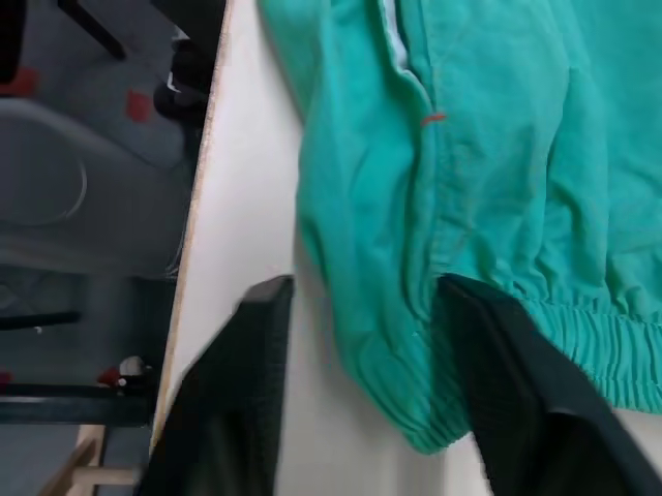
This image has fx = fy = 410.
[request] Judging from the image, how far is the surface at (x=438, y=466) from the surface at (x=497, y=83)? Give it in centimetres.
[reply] 9.8 centimetres
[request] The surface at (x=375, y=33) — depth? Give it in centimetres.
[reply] 10.3 centimetres
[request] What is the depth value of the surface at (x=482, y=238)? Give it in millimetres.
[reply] 104 millimetres
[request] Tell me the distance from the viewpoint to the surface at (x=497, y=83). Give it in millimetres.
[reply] 101 millimetres
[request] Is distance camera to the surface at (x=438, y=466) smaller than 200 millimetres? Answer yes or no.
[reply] yes
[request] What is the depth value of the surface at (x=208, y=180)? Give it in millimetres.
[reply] 104 millimetres
